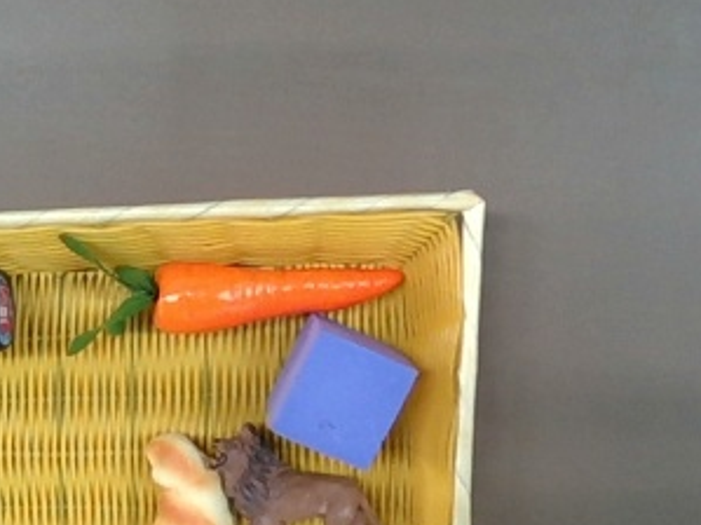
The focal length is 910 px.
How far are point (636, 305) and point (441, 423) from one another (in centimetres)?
14.2

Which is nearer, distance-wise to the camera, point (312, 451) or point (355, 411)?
point (355, 411)

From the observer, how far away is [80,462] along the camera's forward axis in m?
0.54

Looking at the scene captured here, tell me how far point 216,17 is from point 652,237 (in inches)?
11.14

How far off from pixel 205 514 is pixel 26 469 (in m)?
0.12

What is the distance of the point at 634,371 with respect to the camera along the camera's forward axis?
556mm

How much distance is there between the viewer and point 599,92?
1.779ft

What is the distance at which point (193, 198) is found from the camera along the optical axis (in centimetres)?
53.0

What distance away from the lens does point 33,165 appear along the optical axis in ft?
1.71

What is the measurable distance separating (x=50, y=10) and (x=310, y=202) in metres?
0.19

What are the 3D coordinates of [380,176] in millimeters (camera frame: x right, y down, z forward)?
(16, -49, 537)

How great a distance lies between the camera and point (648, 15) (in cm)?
54.1

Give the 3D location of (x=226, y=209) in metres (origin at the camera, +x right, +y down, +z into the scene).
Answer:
(-0.064, -0.027, 0.467)

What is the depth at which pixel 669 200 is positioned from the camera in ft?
1.80

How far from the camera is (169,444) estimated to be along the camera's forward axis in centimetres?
52.2

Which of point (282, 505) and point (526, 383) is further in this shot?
point (526, 383)

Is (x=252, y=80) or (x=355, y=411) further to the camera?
(x=252, y=80)

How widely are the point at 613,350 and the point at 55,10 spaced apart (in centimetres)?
38.2

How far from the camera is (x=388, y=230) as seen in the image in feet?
1.63

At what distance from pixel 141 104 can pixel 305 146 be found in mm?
98

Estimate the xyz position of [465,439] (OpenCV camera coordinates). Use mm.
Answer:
(60, 95, 486)
